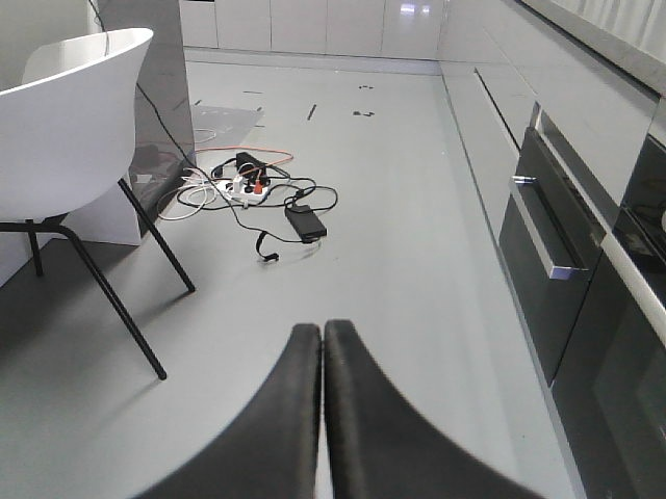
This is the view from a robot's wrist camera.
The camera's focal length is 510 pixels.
How far apart, point to point, are the point at (x=300, y=141) and the point at (x=176, y=420), in metres?
Answer:
1.76
which is nearer, the point at (x=441, y=260) or the point at (x=52, y=60)
Answer:
point at (x=52, y=60)
how far the point at (x=441, y=260) from the point at (x=406, y=221)
In metres, please.
Answer:
0.27
Depth estimate for the point at (x=406, y=221), please. In metres, please.
Answer:
2.00
